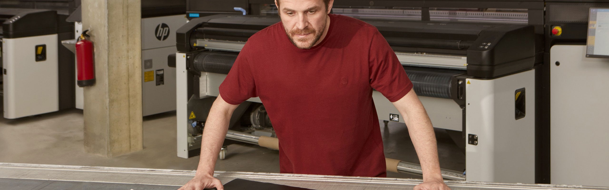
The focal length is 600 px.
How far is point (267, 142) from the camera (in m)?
3.87
